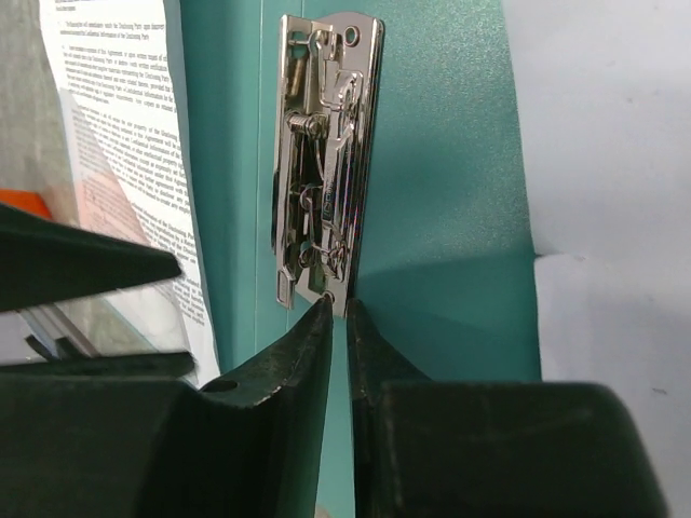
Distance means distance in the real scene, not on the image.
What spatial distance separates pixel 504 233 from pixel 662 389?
0.155 ft

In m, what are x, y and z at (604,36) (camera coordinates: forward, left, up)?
(0.084, -0.050, 0.044)

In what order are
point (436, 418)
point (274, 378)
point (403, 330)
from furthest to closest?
point (403, 330)
point (274, 378)
point (436, 418)

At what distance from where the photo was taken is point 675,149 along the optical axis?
3.16 inches

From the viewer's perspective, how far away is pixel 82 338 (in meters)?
0.413

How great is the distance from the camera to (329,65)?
12.7 centimetres

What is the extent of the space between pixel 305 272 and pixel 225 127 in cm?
7.3

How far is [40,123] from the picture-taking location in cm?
34.5

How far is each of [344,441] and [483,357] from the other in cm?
8.2

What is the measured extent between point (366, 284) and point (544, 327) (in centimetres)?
5.8

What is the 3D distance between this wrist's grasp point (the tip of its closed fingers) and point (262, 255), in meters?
0.049

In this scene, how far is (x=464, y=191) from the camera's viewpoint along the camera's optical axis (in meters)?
0.111

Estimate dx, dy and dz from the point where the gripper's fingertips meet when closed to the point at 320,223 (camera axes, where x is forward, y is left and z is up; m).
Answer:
(-0.006, 0.006, 0.029)

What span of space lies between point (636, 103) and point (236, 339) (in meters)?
0.186

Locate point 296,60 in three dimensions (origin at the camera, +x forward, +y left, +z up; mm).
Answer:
(131, 18, 61)

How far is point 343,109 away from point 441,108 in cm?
3.1

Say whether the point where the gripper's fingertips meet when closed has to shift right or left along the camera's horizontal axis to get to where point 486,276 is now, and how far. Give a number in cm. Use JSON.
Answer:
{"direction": "right", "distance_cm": 4.0}

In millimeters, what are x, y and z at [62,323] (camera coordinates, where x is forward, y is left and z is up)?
(448, 312, -71)

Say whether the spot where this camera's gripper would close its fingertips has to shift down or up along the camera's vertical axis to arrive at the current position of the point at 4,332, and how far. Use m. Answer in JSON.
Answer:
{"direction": "down", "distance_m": 0.086}

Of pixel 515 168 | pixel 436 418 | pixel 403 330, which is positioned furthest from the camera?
pixel 403 330

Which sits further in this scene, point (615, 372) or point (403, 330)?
point (403, 330)

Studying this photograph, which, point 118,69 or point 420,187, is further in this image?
point 118,69

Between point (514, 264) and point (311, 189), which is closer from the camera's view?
point (514, 264)

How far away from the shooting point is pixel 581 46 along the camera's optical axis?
87 mm

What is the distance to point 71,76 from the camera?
27.6cm

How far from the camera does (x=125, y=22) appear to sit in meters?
0.213

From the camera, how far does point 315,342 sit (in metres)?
0.107
